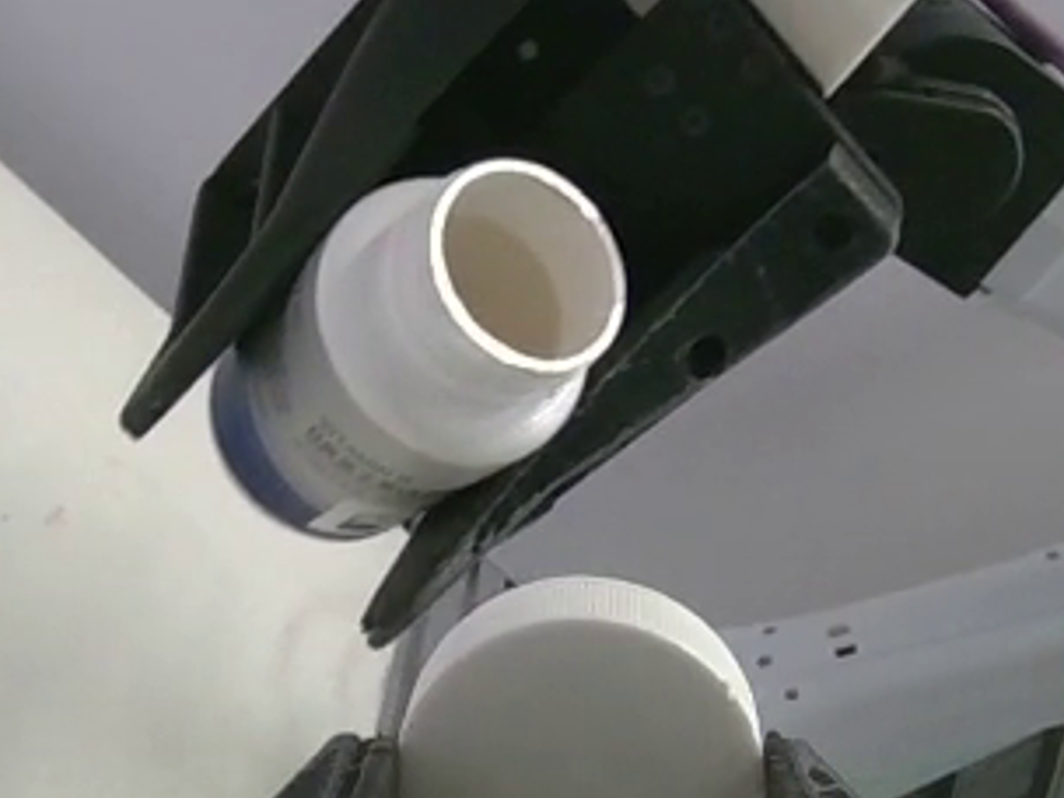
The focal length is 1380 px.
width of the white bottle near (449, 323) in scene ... 48 mm
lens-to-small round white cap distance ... 136 mm
